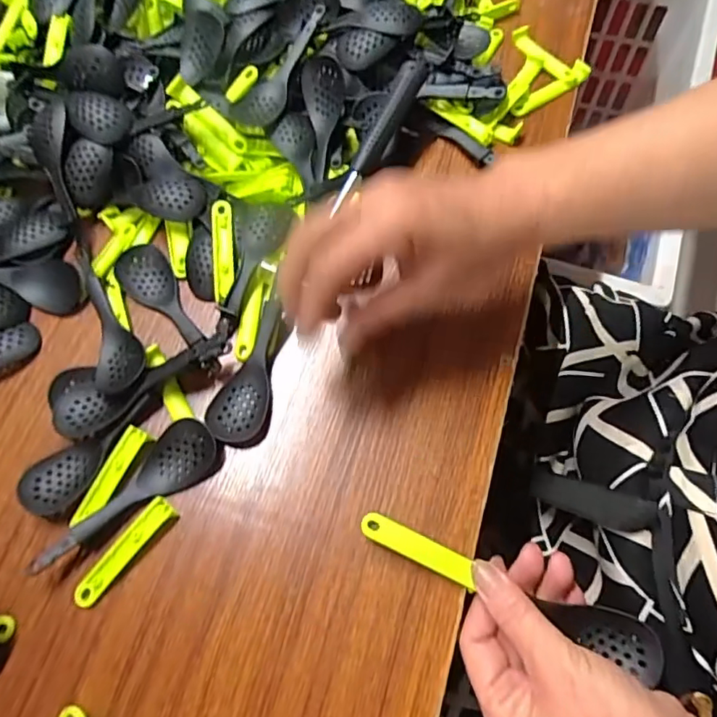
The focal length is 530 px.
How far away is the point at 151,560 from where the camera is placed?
336mm

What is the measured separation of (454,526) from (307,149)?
1.000ft

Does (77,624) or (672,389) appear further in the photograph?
(672,389)

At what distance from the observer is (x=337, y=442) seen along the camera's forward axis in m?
0.361

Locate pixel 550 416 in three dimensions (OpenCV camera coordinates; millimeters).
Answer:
(163, 49, 451)

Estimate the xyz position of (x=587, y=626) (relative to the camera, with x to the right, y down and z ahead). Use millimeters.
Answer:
(133, 155, 309)

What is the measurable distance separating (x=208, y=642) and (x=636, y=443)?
304 mm

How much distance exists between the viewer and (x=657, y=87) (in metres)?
0.979

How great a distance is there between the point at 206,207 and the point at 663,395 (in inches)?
14.57

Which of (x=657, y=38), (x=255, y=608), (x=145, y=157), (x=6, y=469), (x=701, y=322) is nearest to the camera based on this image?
(x=255, y=608)

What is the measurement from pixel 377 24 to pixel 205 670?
486mm

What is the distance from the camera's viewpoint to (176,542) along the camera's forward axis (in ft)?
1.110

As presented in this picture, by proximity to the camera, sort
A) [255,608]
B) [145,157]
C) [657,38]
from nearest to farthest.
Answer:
[255,608]
[145,157]
[657,38]

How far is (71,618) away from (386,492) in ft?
0.686

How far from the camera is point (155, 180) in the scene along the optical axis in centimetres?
42.4

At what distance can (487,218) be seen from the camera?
0.959ft

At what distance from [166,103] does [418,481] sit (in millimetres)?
359

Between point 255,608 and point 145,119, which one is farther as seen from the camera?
point 145,119

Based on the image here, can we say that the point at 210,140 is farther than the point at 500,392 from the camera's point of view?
Yes

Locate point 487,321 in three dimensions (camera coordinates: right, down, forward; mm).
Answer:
(94, -27, 389)

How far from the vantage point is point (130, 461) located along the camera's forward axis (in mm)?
357

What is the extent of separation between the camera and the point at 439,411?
0.365m

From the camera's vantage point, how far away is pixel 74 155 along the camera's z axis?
41.8 centimetres
